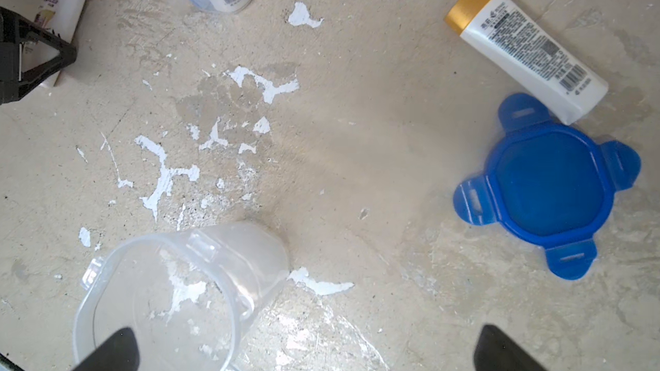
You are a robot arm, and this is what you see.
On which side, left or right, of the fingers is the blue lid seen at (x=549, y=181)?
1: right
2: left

1

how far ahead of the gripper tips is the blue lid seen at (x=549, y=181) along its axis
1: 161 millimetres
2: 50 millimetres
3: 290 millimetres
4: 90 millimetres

1

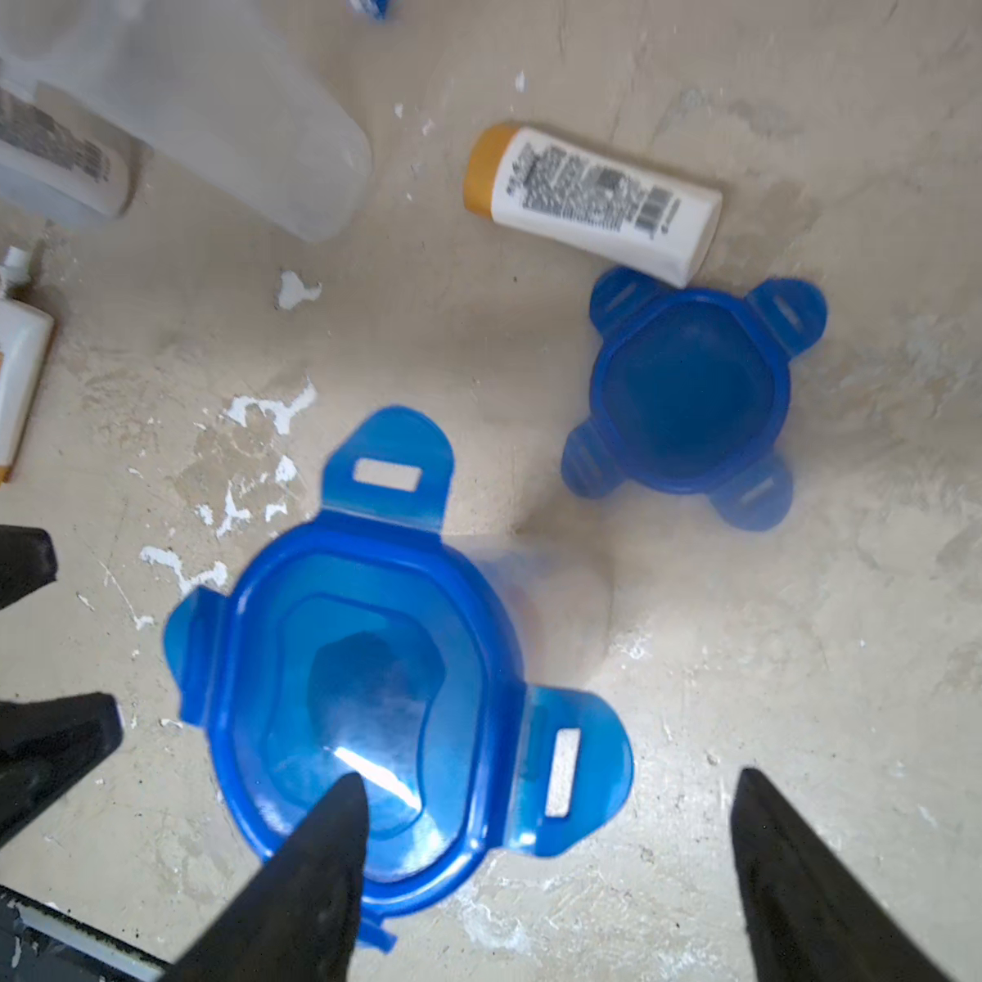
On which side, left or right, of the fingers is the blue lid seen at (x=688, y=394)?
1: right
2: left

1

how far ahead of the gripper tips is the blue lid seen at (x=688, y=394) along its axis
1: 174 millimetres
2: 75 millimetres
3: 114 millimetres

1

